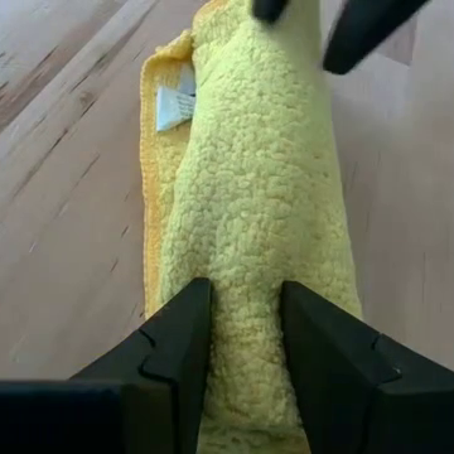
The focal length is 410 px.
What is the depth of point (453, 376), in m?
0.061
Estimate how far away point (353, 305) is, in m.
0.108
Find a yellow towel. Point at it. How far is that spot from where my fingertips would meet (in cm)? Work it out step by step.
Where the fingertips would meet: at (251, 302), depth ≈ 11.0 cm
Yellow towel: at (242, 187), depth ≈ 11.2 cm
Forward = object depth - fingertip depth = 11.2 - 11.0 = 0.2 cm
Right of the fingertips ≈ -0.2 cm
Down from the fingertips ≈ -3.1 cm
Straight-line distance = √(forward² + right² + down²) = √(0.2² + (-0.2)² + (-3.1)²) = 3.1 cm
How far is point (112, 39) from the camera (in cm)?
16.7
